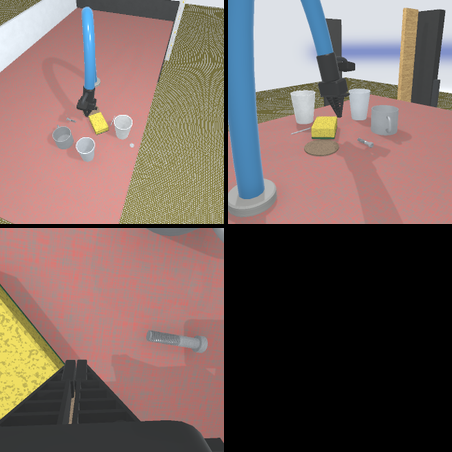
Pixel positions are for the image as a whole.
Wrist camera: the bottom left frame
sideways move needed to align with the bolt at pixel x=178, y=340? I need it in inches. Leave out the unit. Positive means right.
3
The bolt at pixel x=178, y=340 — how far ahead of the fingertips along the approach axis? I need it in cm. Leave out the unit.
7
